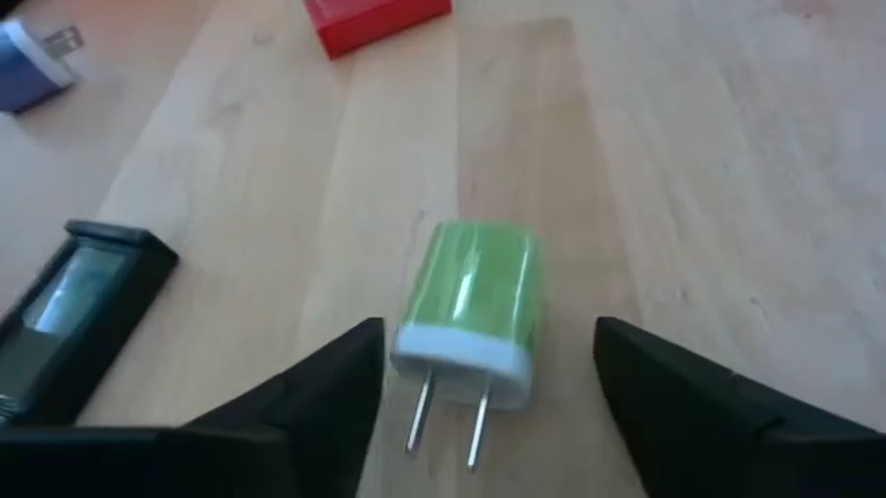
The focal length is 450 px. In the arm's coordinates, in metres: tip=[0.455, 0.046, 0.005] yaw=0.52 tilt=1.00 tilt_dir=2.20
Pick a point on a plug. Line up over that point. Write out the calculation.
Plug: at (471, 311)
Going straight down, the gripper lands at: (487, 332)
Offset right in the image ≈ -0.001 m
Offset up in the image ≈ -0.005 m (measured parallel to the ground, though from here the point appears above the landing spot)
Image right, in the arm's axes = (cos(yaw), sin(yaw)) = (cos(0.52), sin(0.52)) = (0.868, 0.497)
Image up, in the arm's axes = (-sin(yaw), cos(yaw)) = (-0.497, 0.868)
Move = offset right · image right + offset up · image up = -0.001 · (0.868, 0.497) + (-0.005) · (-0.497, 0.868) = (0.002, -0.005) m
New position = tip + move = (0.455, 0.046) + (0.002, -0.005) = (0.457, 0.041) m
Distance to move = √(0.002² + (-0.005)²) = 0.005 m
Lined up before moving (within 0.02 m)? 0.005 < 0.02, so yes
